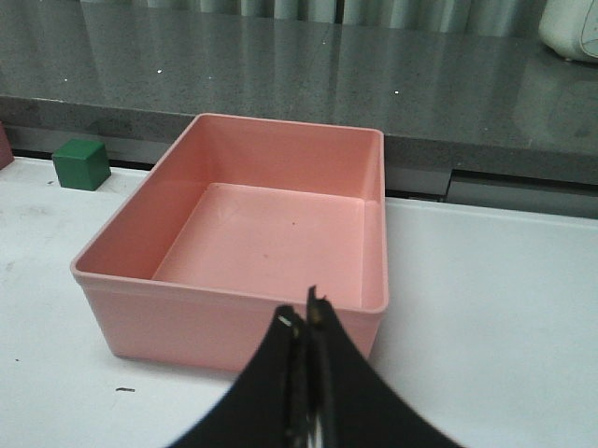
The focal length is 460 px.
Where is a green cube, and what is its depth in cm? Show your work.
Pixel: (81, 167)
Edges: (81, 140), (81, 189)
Span in the image = 189 - 140 = 49 px
True span ~ 6.6 cm
Distance = focal length * true span / span in the image = 460 * 6.6 / 49 = 62.0 cm
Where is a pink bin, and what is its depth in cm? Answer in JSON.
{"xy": [258, 210], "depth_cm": 59.1}
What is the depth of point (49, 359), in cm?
39.7
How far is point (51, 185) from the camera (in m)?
0.627
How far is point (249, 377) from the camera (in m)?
0.081
